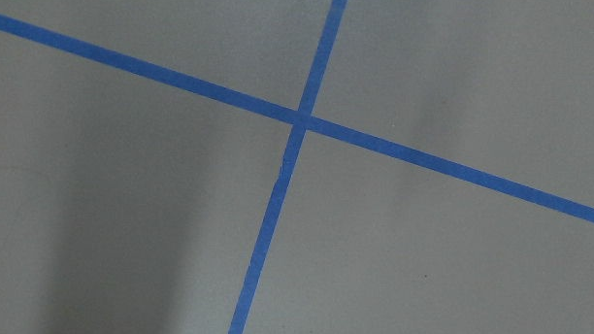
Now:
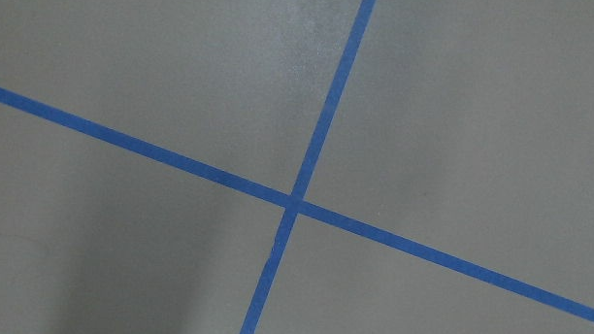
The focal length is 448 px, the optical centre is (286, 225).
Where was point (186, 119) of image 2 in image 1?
[181, 32]
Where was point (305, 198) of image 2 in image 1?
[313, 113]
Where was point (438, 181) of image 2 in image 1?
[457, 87]
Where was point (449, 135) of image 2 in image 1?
[470, 35]
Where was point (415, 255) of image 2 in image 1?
[433, 170]
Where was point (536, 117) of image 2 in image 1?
[567, 10]
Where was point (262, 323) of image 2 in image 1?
[274, 246]
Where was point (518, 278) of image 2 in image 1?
[543, 189]
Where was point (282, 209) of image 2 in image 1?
[290, 126]
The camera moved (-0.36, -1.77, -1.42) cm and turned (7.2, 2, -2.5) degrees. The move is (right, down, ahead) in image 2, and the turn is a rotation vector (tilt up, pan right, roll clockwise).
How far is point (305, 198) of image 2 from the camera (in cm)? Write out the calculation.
Same point in image 1: (313, 113)
Lens distortion: small
Without the rotation = (313, 113) rotated by (-7.2, -2, 2.5) degrees = (300, 172)
Parallax in y = 172 - 198 = -26 px
Pixels from centre = 172 - 225 = -53 px
Depth = (focal length * move down - pixels from centre * move ahead) / parallax = (448 * (-1.77) - (-53) * (-1.42)) / (-26) = (-792.96 - 75.26) / (-26) = -868.22 / (-26) = 33.4 cm
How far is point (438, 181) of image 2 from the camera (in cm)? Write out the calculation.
Same point in image 1: (457, 87)
Lens distortion: small
Without the rotation = (457, 87) rotated by (-7.2, -2, 2.5) degrees = (439, 155)
Parallax in y = 155 - 181 = -26 px
Pixels from centre = 155 - 225 = -70 px
Depth = (focal length * move down - pixels from centre * move ahead) / parallax = (448 * (-1.77) - (-70) * (-1.42)) / (-26) = (-792.96 - 99.4) / (-26) = -892.36 / (-26) = 34.3 cm
